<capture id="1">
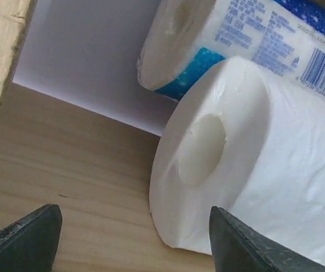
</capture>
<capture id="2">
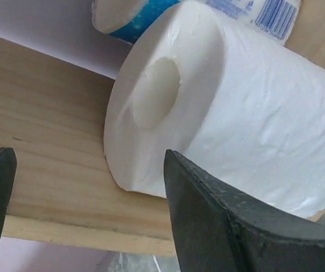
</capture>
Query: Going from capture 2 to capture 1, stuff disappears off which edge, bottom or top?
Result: Bottom.
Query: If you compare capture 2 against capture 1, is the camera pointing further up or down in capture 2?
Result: Down.
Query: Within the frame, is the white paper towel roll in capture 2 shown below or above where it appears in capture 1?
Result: Above.
